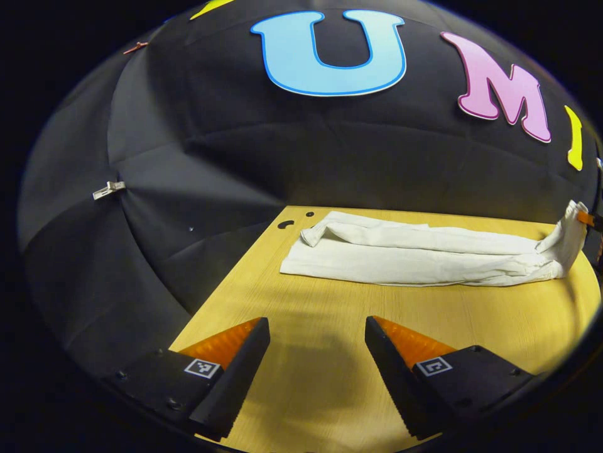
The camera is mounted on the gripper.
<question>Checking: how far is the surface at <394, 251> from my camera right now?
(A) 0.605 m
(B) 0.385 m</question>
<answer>(B) 0.385 m</answer>
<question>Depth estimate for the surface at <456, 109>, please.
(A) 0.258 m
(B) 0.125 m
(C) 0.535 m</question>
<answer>(A) 0.258 m</answer>
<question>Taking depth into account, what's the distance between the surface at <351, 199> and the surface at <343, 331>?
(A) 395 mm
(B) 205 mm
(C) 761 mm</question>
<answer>(A) 395 mm</answer>
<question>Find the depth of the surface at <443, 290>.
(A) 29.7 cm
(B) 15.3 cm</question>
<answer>(A) 29.7 cm</answer>
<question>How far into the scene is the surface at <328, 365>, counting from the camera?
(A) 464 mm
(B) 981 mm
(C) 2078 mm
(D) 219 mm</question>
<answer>(D) 219 mm</answer>
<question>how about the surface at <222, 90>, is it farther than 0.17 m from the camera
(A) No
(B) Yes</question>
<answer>(B) Yes</answer>
